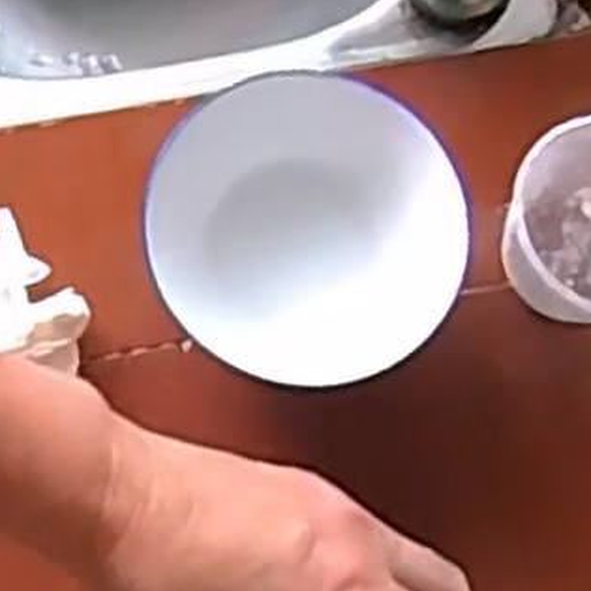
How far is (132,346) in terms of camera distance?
48.5 cm

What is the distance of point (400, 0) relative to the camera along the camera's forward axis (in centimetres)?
55.5

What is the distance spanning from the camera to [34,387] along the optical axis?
1.225ft

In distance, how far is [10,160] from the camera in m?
0.495

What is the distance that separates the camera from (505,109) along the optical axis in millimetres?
536

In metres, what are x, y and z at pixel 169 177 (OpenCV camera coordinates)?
(-0.045, -0.042, 0.462)

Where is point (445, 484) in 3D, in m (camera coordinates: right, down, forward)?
(0.056, 0.070, 0.507)

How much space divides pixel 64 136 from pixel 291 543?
19.1 cm

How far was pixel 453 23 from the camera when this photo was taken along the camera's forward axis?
21.64 inches

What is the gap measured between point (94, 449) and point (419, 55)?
0.802 feet

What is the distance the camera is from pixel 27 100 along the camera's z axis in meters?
0.523

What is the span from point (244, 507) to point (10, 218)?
15.8 cm

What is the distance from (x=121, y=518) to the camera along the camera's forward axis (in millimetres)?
376

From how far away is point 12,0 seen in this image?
2.157 feet

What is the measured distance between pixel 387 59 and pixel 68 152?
0.141 metres

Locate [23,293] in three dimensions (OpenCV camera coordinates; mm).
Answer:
(-101, -1, 479)
